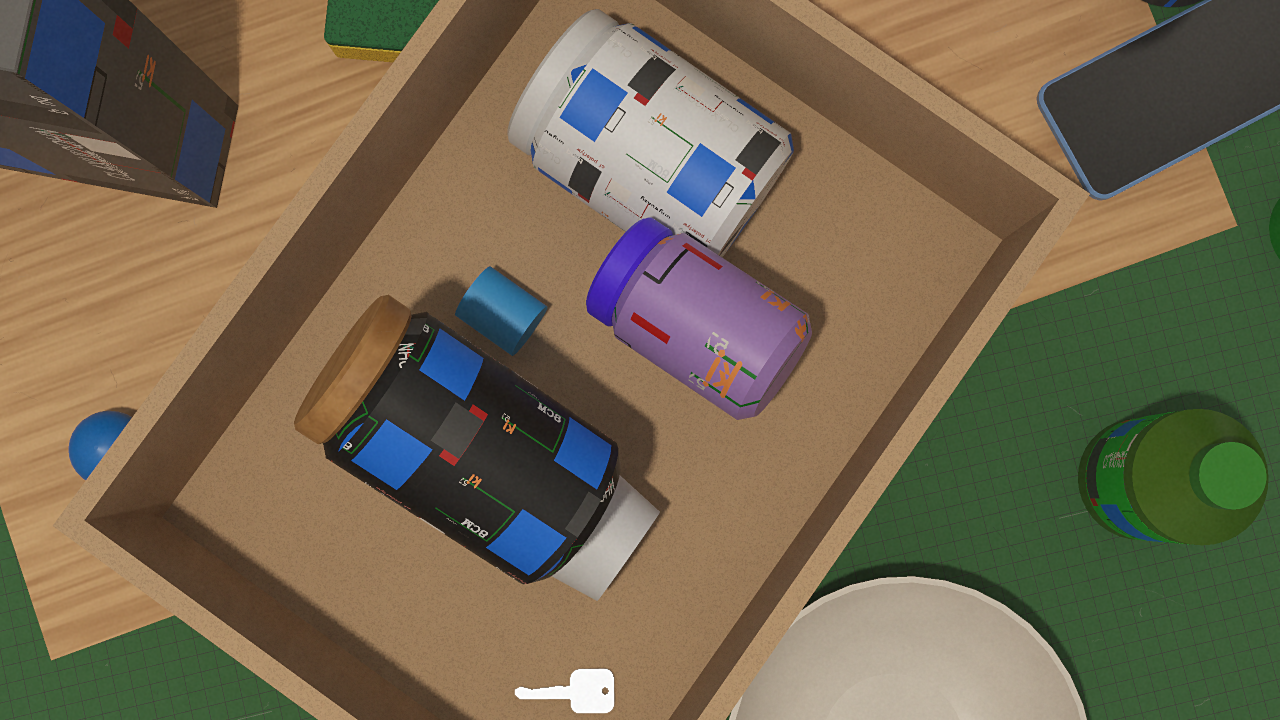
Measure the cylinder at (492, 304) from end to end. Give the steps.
Physical size ≈ 4.0 cm
Endpoints: (469, 288), (531, 332)
Size in pixels = √((531 - 469)² + (332 - 288)²) = 76 px
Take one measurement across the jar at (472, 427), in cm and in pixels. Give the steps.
Physical size ≈ 7.6 cm
Endpoints: (414, 514), (511, 370)
Size in pixels = √((511 - 414)² + (514 - 370)²) = 174 px
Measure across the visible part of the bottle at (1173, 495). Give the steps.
Physical size ≈ 6.1 cm
Endpoints: (1173, 412), (1173, 542)
Size in pixels = 542 - 412 = 130 px
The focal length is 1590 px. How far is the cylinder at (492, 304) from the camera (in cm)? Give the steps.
Distance = focal length × physical size / size in pixels = 1590 × 4.0 / 76 = 83.7 cm
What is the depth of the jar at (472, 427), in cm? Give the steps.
Distance = focal length × physical size / size in pixels = 1590 × 7.6 / 174 = 69.4 cm
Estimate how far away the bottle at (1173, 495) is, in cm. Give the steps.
Distance = focal length × physical size / size in pixels = 1590 × 6.1 / 130 = 74.6 cm
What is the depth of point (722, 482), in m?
0.840
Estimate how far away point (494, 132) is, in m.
0.857
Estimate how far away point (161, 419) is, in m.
0.731
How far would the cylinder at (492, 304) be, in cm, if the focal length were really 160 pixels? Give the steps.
Distance = focal length × physical size / size in pixels = 160 × 4.0 / 76 = 8.4 cm
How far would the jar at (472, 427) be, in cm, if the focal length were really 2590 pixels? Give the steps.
Distance = focal length × physical size / size in pixels = 2590 × 7.6 / 174 = 113.1 cm
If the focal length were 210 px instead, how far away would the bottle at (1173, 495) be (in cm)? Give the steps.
Distance = focal length × physical size / size in pixels = 210 × 6.1 / 130 = 9.9 cm
